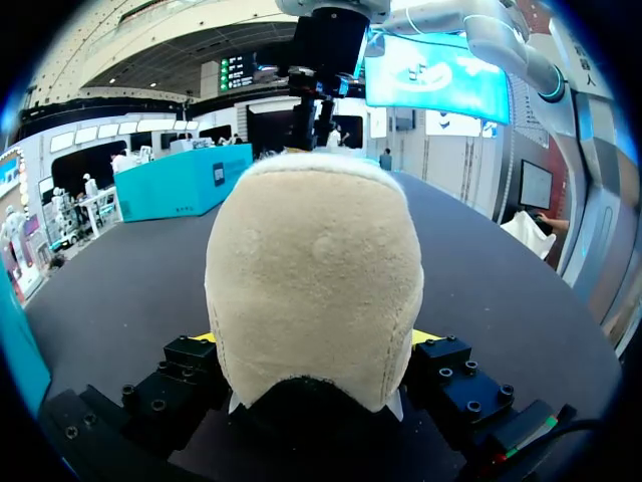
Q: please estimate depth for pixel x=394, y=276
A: 0.05 m
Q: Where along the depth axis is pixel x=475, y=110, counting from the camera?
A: 0.87 m
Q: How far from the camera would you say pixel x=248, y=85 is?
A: 4.47 m
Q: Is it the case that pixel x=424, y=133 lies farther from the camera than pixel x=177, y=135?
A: No
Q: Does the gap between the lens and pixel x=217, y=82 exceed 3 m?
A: Yes
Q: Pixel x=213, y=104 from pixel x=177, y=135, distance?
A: 1.50 m
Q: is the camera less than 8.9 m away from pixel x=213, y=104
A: Yes
